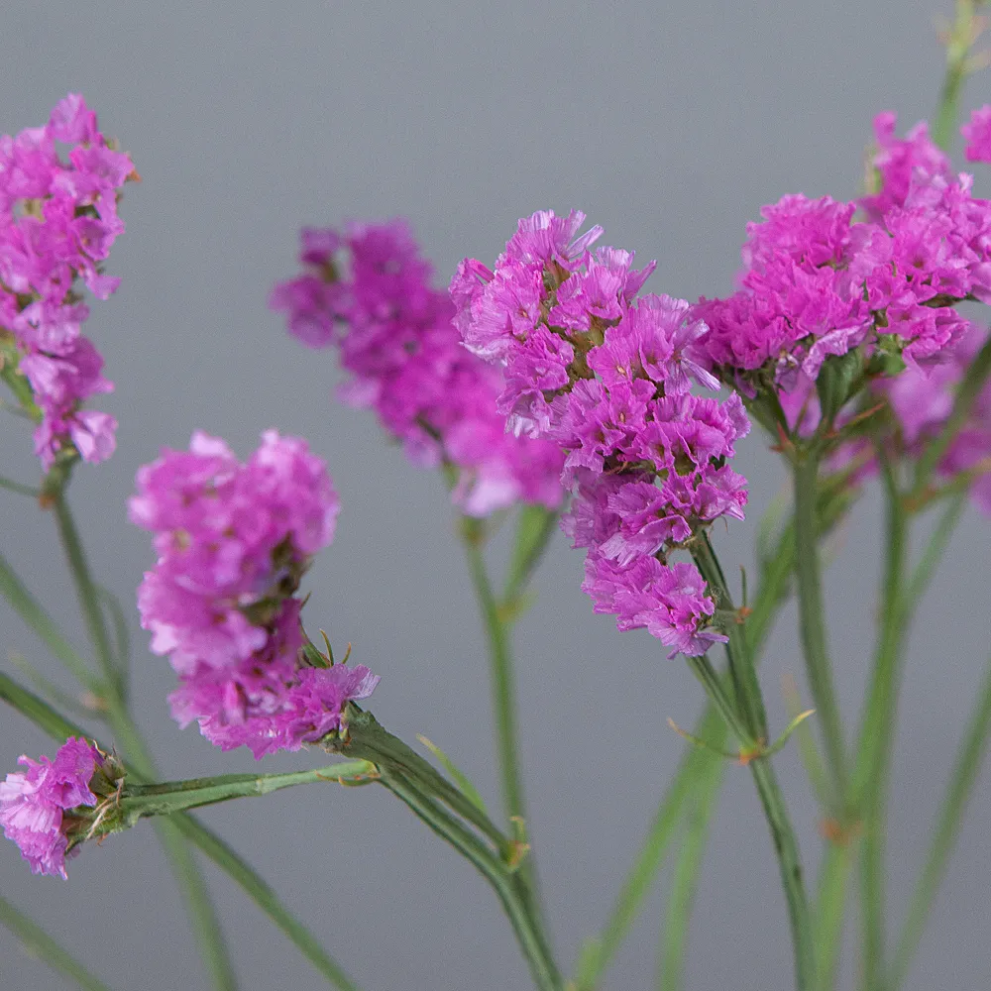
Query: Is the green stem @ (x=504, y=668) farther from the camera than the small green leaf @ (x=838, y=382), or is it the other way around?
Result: the green stem
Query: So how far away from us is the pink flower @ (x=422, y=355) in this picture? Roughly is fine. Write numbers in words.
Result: twenty-four centimetres
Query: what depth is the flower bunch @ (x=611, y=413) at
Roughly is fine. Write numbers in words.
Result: seventeen centimetres
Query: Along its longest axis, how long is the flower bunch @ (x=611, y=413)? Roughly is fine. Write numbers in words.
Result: four centimetres
